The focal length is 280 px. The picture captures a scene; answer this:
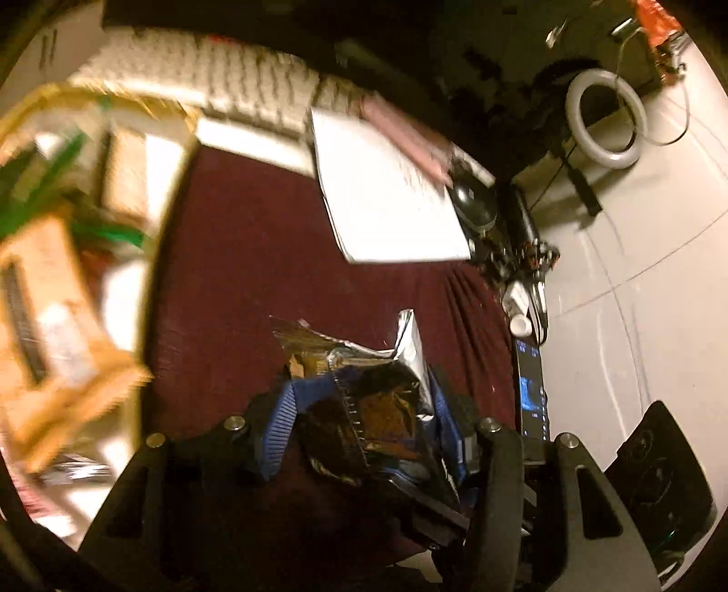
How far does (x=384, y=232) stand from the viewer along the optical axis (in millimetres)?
270

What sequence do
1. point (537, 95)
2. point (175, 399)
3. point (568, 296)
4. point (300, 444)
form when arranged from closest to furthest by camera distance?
point (175, 399) < point (300, 444) < point (537, 95) < point (568, 296)

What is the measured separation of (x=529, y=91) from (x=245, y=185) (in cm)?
37.3

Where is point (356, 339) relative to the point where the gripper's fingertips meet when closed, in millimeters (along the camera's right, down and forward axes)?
(-3, -5, 80)

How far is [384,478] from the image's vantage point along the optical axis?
0.321 feet

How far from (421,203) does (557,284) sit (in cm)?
24.0

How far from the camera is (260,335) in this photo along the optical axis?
170 millimetres

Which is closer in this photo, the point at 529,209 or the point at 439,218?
the point at 439,218

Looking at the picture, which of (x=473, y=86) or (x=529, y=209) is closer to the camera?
(x=473, y=86)

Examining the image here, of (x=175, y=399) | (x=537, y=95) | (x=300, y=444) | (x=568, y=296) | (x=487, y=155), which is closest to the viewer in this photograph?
(x=175, y=399)

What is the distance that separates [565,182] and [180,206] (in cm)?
51.0

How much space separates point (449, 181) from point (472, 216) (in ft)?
0.19

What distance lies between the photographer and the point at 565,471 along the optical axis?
0.05 metres

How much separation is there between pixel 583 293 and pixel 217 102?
0.50m

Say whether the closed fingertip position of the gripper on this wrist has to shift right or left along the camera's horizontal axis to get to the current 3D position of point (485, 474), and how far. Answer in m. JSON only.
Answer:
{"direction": "right", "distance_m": 0.033}

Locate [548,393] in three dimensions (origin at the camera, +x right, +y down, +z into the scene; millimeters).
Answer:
(265, 131, 318)

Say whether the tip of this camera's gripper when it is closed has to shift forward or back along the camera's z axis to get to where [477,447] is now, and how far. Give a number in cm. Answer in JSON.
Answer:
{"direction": "back", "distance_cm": 6.1}

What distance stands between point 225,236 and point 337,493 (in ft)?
0.63

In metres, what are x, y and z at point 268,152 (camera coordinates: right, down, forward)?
(-0.089, -0.143, 0.232)

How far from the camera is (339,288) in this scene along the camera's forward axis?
0.727 ft

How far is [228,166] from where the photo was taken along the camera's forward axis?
0.20m

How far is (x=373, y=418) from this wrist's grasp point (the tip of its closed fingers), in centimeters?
3.2

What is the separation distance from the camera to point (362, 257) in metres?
0.25

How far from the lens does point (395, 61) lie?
0.25m

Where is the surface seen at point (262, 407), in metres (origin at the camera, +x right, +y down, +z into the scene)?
(-0.033, 0.036, 0.086)

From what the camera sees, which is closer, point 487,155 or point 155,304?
point 155,304

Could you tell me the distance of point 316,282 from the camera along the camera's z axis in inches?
8.30
